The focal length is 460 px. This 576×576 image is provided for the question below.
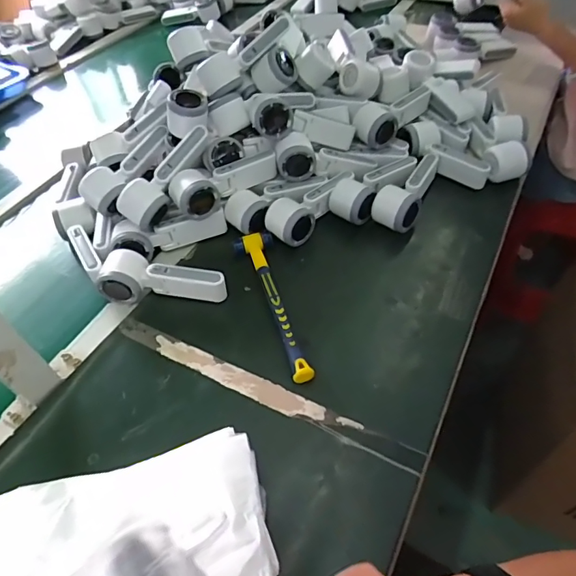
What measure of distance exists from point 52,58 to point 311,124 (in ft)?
2.749

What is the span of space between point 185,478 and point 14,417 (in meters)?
0.236

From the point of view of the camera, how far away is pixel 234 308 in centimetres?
61.8

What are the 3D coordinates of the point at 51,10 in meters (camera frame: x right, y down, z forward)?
(-0.627, -0.736, 1.196)

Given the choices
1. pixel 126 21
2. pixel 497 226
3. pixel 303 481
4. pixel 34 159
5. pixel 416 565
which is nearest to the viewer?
pixel 303 481

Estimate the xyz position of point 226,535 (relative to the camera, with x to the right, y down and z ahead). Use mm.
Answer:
(-52, 209, 389)

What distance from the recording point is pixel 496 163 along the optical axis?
0.695 meters

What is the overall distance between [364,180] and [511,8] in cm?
44.8

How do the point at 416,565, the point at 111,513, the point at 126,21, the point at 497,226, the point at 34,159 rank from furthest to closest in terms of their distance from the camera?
the point at 126,21 > the point at 34,159 > the point at 497,226 > the point at 416,565 > the point at 111,513

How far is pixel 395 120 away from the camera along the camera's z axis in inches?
28.61

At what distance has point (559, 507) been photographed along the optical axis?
0.934 meters

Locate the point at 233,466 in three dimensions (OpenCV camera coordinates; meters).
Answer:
(-0.051, 0.166, 0.429)

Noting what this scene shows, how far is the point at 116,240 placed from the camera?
2.092ft

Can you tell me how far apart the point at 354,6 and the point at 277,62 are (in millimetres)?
670

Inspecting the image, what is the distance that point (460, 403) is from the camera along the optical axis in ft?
4.283

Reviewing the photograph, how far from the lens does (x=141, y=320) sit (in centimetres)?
59.7

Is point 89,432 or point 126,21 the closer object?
point 89,432

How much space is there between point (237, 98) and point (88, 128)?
60.8 cm

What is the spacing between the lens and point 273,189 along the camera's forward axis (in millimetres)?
691

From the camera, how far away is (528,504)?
102.0 cm

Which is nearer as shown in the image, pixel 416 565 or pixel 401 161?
pixel 416 565

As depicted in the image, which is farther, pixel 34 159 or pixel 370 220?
pixel 34 159

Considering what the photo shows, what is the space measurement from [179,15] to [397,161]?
0.909m
